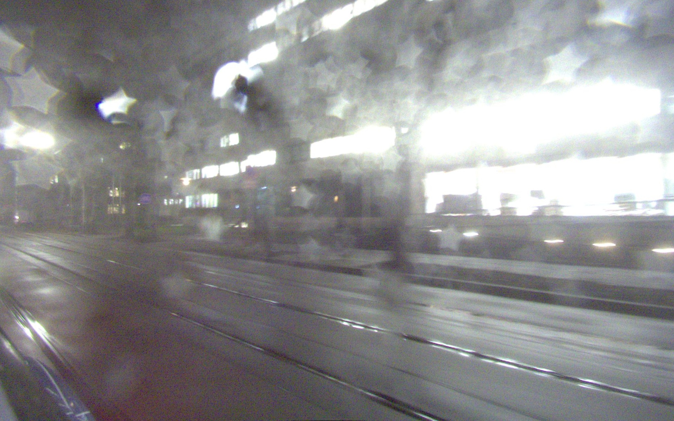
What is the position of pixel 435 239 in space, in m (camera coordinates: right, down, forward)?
(4.17, 1.20, 14.15)

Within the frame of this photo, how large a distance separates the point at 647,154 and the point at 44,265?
23.7 metres

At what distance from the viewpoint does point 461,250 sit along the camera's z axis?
1303cm

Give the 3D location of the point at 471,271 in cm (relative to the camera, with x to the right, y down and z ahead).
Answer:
(354, 152, 885)

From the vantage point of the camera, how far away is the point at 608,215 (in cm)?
1631

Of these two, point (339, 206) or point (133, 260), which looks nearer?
point (133, 260)

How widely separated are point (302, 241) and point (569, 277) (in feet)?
42.2

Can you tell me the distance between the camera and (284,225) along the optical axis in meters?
29.2

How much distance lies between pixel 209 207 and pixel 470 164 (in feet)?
98.8

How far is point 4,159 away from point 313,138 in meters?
35.8

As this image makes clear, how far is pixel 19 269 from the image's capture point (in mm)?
9875

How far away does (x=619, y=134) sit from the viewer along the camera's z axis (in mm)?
16143

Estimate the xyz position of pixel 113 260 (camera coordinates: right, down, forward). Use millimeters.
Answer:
(-7491, 1704, 12035)

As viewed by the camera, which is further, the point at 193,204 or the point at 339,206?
the point at 193,204

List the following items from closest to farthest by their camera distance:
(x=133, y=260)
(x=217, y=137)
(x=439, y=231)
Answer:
(x=133, y=260), (x=439, y=231), (x=217, y=137)

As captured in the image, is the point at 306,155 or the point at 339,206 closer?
the point at 339,206

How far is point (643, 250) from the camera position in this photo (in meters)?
10.9

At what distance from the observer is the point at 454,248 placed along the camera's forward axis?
13.4 m

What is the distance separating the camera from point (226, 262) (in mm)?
11600

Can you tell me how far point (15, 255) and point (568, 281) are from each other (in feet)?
60.2

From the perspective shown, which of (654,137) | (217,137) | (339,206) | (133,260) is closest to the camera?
(133,260)

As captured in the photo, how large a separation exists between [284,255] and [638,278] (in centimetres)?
1038

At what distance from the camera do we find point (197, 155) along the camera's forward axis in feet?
138
